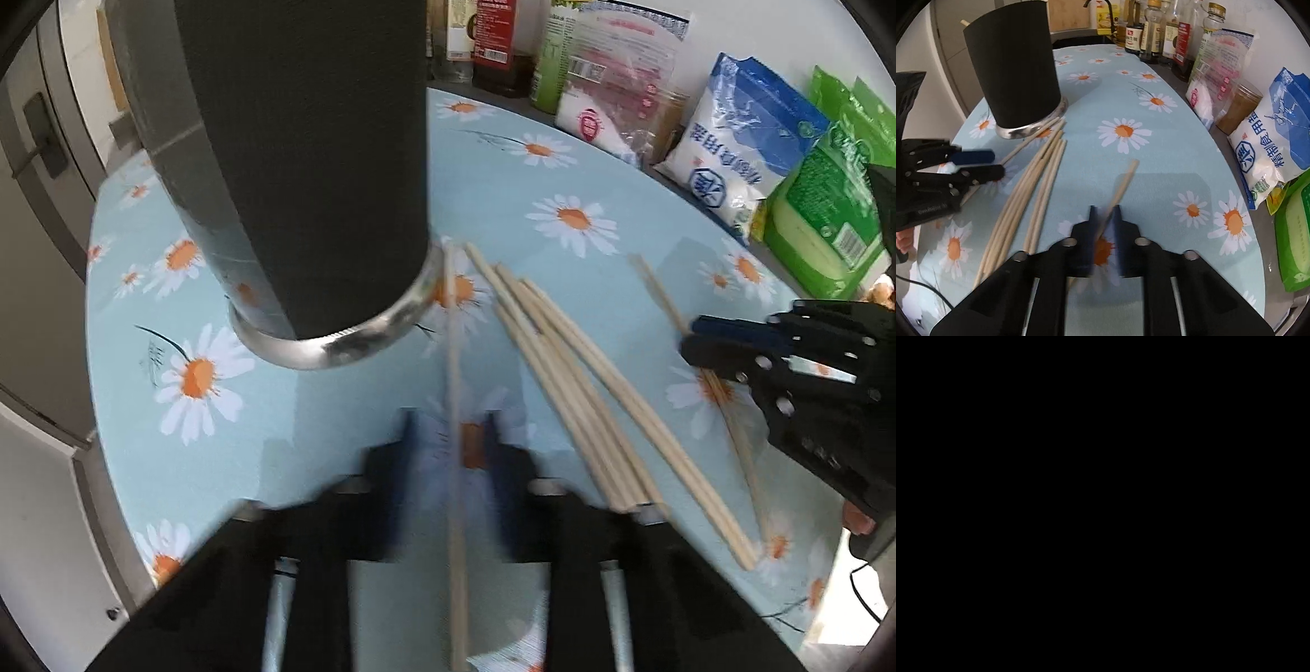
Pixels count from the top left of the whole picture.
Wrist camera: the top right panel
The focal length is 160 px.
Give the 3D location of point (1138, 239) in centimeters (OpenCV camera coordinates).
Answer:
(2.0, 3.9, 8.1)

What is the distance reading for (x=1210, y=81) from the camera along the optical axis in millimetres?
168

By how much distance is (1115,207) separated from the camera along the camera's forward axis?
0.124 m

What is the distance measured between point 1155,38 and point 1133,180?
0.395 metres

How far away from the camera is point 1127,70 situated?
316 mm

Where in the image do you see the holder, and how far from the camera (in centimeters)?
(1015,73), 13.3 centimeters

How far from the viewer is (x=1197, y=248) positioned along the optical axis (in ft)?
0.351

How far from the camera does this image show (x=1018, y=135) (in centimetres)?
18.8

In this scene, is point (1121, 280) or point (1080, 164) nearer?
point (1121, 280)

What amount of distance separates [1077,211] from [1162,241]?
0.248 ft

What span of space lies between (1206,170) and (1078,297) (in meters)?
0.173

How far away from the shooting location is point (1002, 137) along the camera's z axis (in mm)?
192

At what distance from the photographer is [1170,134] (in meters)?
0.186

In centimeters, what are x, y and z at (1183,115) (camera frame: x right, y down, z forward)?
(12.0, -8.0, 21.2)

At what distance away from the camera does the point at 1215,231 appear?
0.373 feet

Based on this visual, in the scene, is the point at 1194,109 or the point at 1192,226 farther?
the point at 1194,109

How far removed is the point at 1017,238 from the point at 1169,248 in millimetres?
127

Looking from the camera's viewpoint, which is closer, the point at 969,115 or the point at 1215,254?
the point at 1215,254
